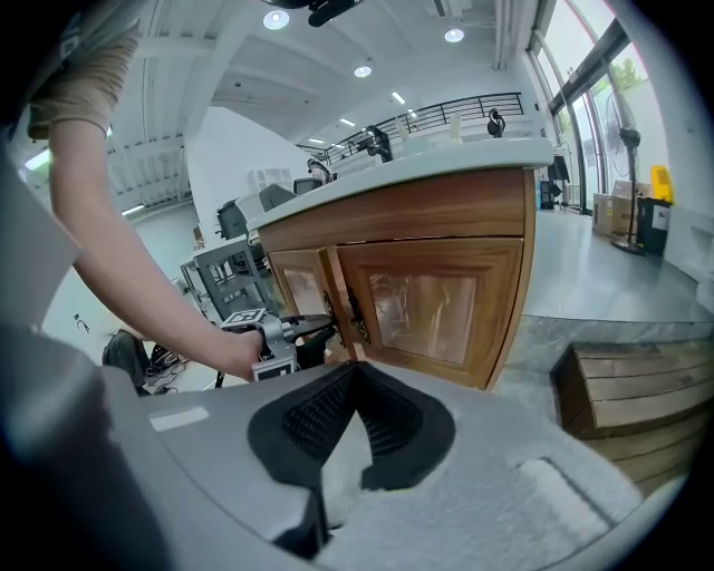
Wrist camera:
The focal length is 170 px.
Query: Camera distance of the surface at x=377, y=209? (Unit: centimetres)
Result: That's 22.2 centimetres.
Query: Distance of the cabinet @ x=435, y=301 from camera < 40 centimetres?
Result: Yes
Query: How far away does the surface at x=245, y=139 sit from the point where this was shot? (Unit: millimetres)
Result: 2735 millimetres, roughly.
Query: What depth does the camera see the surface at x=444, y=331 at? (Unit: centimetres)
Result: Somewhere near 25.7 centimetres.
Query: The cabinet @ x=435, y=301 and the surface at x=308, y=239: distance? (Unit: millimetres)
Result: ~262 millimetres
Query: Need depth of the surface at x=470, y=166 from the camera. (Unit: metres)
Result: 0.130 metres from the camera.
